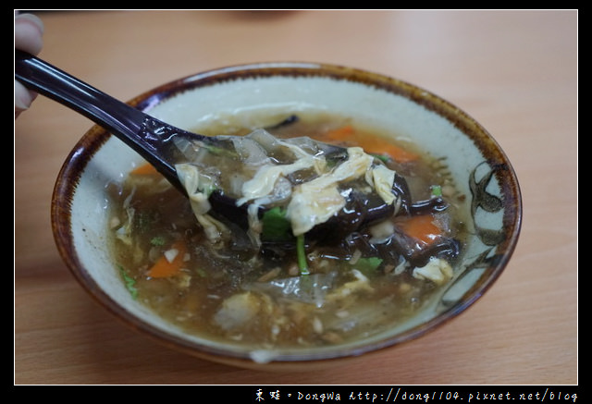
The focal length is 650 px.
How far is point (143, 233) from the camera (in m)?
0.240
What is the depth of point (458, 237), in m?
0.233
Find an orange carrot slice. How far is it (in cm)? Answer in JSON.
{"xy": [169, 263], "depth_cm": 22.9}
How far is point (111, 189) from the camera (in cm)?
25.0
